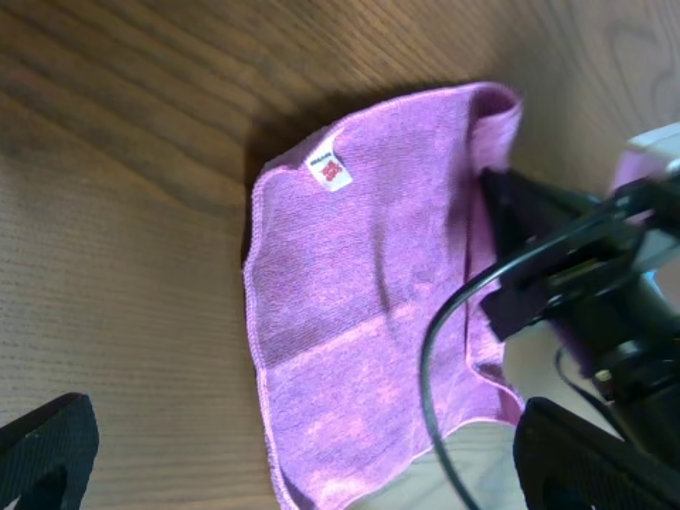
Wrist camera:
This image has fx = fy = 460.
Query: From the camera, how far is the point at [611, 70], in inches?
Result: Maybe 17.1 in.
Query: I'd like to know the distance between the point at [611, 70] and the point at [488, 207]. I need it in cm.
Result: I get 23.1 cm.
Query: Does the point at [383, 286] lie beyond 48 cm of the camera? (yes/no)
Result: No.
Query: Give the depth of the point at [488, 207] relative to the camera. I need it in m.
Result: 0.317 m from the camera.
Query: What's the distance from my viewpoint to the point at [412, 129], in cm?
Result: The point at [412, 129] sits about 28.1 cm away.
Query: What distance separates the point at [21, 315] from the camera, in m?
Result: It's roughly 0.174 m from the lens.
